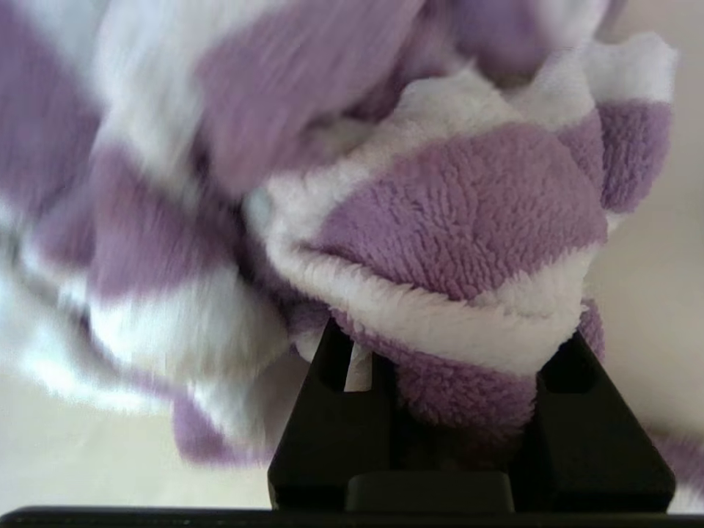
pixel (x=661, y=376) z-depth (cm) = 14.5
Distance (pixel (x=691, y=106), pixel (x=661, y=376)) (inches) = 3.3
